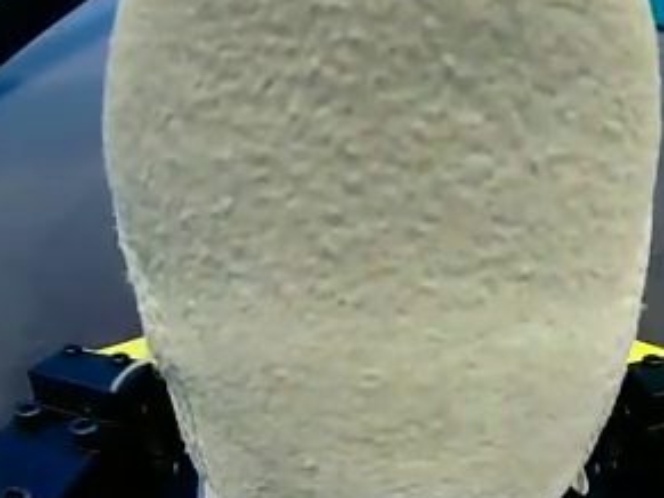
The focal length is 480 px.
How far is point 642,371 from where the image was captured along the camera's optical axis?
69 millimetres

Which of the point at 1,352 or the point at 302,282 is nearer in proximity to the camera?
the point at 302,282

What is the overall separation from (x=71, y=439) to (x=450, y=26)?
0.079 metres

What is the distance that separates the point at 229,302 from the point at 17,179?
0.248 meters

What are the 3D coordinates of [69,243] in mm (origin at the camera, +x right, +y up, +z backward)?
(-115, -3, -189)

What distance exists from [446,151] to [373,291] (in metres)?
0.018

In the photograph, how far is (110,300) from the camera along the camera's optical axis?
0.164 meters

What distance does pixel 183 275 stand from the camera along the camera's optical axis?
60 millimetres

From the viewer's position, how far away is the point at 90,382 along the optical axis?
0.072m

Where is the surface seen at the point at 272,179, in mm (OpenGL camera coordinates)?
(-6, 7, -51)

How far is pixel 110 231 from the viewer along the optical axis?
192 millimetres

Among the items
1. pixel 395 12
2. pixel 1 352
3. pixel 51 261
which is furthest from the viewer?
pixel 51 261

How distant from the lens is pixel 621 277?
0.180 feet

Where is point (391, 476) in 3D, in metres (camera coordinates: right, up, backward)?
(0.007, -0.032, -0.061)

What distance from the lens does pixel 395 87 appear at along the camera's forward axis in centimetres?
4.6

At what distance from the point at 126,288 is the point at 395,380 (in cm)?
13.9

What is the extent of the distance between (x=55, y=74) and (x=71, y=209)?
9.11 inches

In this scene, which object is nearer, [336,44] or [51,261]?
[336,44]

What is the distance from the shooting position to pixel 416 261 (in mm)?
53

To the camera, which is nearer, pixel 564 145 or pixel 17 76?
pixel 564 145

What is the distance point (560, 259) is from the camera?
0.173 ft

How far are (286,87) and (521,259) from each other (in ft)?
0.107

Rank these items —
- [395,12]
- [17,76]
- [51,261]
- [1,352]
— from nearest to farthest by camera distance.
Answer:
1. [395,12]
2. [1,352]
3. [51,261]
4. [17,76]
